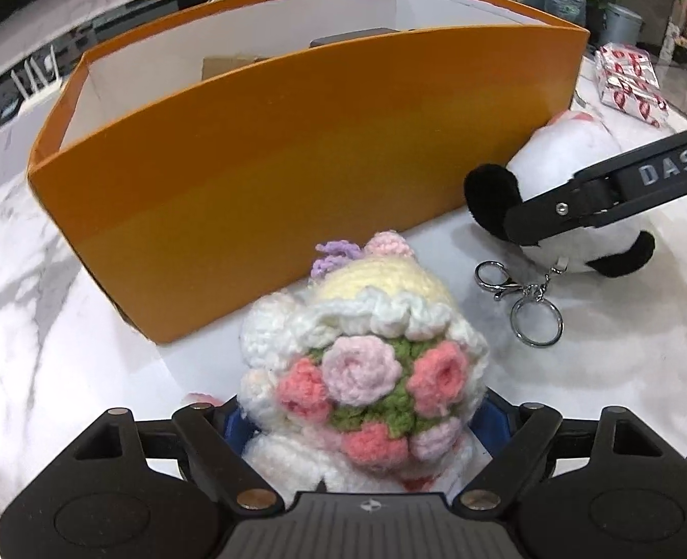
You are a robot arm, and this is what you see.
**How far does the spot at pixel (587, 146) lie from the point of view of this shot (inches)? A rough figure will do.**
6 in

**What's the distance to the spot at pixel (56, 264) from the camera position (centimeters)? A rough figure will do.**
23 cm

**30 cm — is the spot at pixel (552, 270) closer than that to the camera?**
Yes

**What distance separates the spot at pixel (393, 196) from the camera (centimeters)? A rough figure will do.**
18 cm

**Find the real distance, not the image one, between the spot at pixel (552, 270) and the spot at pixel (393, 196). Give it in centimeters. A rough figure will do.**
10 cm

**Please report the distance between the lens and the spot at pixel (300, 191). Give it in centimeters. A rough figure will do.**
15 cm

